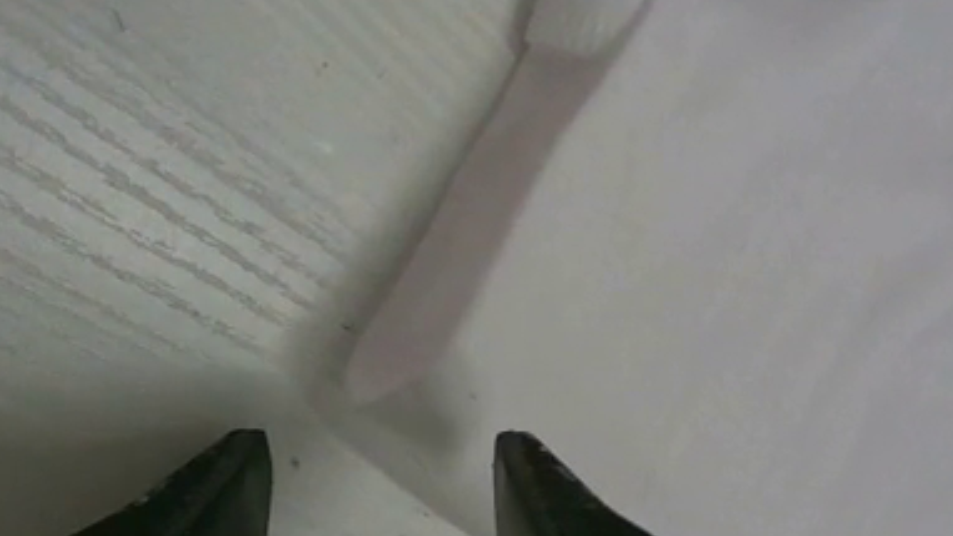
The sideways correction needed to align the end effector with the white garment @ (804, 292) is 11 cm to the right.
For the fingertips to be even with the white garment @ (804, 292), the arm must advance 9 cm.
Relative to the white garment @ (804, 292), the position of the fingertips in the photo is lower.
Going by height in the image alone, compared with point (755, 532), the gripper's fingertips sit higher.
